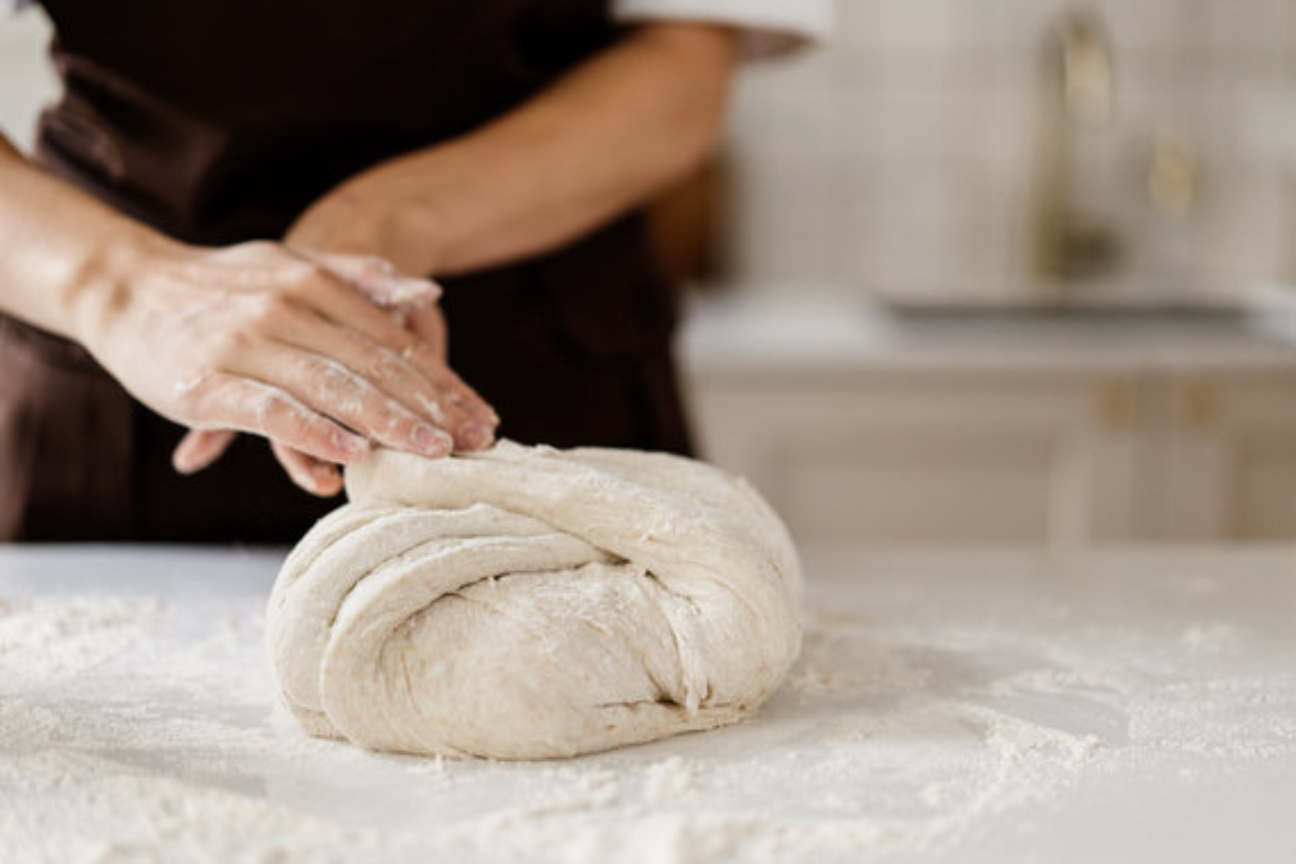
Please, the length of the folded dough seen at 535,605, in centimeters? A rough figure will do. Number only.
25

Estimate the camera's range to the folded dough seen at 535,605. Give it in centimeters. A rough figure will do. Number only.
112

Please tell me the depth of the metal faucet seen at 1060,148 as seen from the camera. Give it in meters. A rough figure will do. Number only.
2.71

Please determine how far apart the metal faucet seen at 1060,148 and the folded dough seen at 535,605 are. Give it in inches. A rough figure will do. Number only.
68

